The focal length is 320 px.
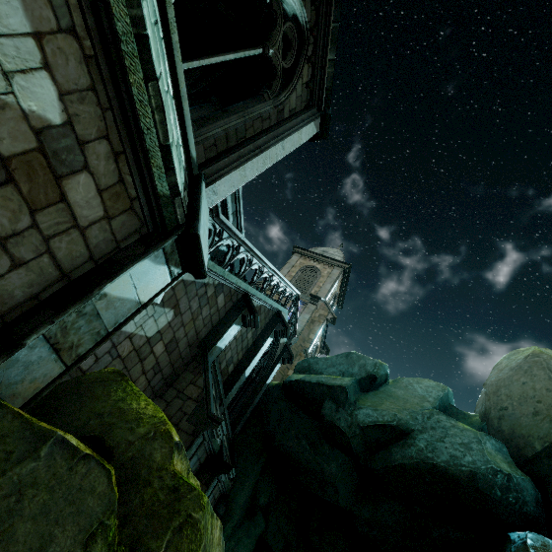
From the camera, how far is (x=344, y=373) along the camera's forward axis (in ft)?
43.3

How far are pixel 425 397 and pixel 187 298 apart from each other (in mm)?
9505

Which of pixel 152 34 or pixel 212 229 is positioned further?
pixel 212 229

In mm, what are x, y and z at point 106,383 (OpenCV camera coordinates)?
(-2197, 1398, 4138)

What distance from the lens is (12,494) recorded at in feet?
7.18

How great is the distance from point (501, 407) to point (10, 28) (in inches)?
536

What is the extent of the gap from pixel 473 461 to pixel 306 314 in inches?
585

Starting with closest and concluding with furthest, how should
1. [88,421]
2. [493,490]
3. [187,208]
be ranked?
[88,421] → [187,208] → [493,490]

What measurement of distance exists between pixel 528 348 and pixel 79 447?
46.6ft

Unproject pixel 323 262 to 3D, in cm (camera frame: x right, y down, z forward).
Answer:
(439, -124, 2903)

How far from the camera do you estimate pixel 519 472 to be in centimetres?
896

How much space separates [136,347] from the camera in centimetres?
675

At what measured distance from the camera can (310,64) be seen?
7.87 m

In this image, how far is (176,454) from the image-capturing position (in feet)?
11.6

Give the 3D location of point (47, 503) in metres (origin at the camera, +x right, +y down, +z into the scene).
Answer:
(-1.63, 1.62, 2.29)

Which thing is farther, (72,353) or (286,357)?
(286,357)

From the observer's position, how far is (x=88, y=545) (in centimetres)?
236

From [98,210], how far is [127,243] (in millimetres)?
594

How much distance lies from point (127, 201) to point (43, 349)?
68.7 inches

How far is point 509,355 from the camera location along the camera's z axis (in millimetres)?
12124

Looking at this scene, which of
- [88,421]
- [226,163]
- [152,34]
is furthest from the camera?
[226,163]

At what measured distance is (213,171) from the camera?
223 inches

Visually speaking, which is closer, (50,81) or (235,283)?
(50,81)
